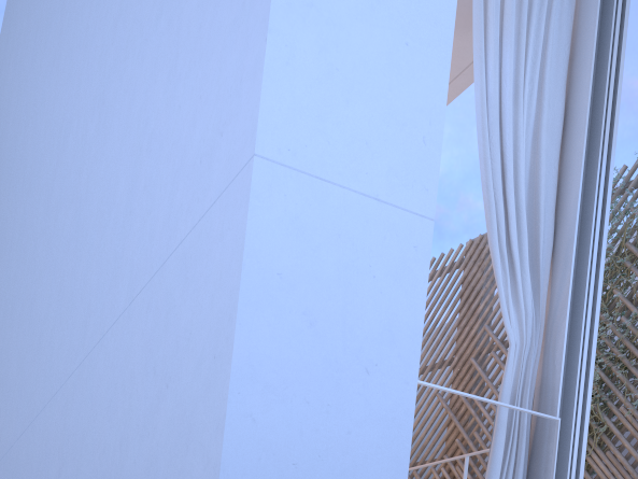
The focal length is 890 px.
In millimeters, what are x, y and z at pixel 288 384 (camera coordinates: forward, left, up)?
(825, 28, -122)

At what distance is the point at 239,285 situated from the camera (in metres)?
0.84

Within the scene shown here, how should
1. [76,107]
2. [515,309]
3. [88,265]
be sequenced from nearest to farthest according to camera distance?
1. [88,265]
2. [76,107]
3. [515,309]

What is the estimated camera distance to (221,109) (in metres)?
1.03

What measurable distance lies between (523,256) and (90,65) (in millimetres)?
2053

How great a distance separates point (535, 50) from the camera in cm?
400

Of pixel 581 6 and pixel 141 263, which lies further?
pixel 581 6

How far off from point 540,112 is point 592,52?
0.94 feet

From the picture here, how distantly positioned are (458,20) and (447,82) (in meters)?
3.70

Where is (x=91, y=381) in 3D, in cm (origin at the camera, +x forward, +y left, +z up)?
(142, 35, -21)

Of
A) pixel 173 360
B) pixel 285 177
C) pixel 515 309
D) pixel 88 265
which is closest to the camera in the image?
pixel 285 177

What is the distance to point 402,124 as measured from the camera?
97 centimetres

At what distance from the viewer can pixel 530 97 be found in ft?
12.9

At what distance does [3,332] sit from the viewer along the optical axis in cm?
304

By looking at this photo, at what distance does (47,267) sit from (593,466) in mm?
4146

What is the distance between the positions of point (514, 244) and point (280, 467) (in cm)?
295

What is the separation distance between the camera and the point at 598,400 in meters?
5.54

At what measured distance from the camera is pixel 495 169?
3707mm

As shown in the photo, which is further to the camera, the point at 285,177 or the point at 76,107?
the point at 76,107

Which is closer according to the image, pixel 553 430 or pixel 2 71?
pixel 553 430

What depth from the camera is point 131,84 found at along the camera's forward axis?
156 cm

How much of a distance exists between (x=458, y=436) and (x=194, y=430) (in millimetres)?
6105

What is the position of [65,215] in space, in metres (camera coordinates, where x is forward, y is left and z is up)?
(2.05, 0.53, 0.04)
